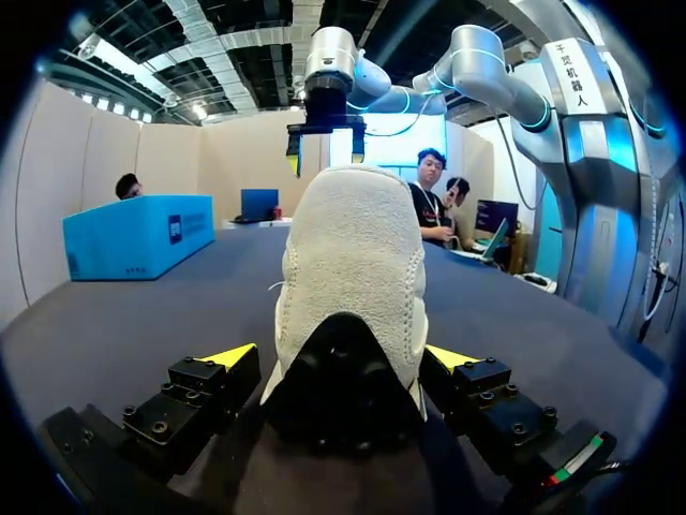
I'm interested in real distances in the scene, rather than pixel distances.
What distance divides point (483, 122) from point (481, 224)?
1895 mm

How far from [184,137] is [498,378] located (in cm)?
296.2

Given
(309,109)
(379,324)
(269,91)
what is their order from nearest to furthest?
(379,324) < (309,109) < (269,91)

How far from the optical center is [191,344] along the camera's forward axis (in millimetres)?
154

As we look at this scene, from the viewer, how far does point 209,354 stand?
0.481 ft

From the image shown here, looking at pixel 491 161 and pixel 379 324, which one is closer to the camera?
pixel 379 324

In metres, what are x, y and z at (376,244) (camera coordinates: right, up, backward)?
(0.010, 0.005, -0.066)

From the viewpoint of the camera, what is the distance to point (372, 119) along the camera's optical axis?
1.70 m

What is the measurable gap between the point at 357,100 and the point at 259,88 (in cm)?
517.8

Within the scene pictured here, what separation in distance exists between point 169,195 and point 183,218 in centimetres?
8.0

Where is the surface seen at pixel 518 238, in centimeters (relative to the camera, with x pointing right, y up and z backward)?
(206.3, 27.9, -203.9)

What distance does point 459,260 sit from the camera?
45.0 centimetres

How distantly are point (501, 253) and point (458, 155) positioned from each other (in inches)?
46.14

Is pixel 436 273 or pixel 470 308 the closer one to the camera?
pixel 470 308

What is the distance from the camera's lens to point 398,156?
5.507 feet

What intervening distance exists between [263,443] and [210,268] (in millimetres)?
343

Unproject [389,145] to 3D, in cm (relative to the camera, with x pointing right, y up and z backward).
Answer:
(40.6, 97.9, -168.7)

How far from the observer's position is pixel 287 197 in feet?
7.35

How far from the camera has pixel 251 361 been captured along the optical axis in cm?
9.3

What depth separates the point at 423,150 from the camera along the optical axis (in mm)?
1317

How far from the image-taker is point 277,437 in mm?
89

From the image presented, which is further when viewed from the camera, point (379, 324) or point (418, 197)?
point (418, 197)

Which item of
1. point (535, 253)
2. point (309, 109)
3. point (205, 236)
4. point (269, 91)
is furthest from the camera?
point (269, 91)
